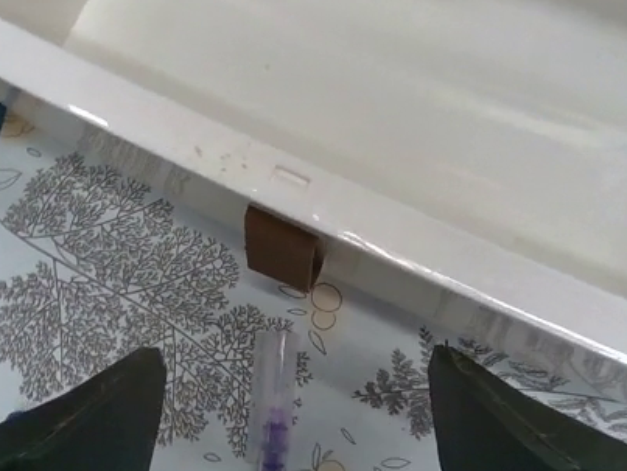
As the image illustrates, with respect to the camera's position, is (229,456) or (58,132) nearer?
(229,456)

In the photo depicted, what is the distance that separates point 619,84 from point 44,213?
0.213 metres

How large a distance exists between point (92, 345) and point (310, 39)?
13.7 cm

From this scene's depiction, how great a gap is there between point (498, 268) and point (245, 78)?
133mm

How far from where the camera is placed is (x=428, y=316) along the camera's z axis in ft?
0.673

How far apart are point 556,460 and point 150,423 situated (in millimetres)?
91

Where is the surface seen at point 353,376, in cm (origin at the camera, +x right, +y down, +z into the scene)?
(1.4, 4.8, 20.6)

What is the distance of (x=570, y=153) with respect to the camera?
217 mm

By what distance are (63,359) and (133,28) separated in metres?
0.127

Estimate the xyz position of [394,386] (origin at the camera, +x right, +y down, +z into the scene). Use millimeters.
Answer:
(27, 51, 204)

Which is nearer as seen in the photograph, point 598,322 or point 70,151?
point 598,322

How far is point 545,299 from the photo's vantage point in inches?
5.24

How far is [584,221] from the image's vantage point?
21.2 cm

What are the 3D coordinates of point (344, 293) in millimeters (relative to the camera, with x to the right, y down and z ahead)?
(11, 20, 212)

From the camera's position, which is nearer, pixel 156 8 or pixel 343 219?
pixel 343 219

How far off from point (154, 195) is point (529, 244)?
0.134 metres

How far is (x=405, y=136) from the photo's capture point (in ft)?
0.728

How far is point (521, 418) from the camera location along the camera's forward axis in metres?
0.096

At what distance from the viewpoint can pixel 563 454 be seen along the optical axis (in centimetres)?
8.2

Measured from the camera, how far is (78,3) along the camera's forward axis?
236 millimetres

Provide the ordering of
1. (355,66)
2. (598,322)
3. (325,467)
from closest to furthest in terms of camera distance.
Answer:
(598,322) → (325,467) → (355,66)

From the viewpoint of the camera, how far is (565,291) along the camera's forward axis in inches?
5.25

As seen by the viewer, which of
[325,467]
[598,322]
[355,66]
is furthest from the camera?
[355,66]
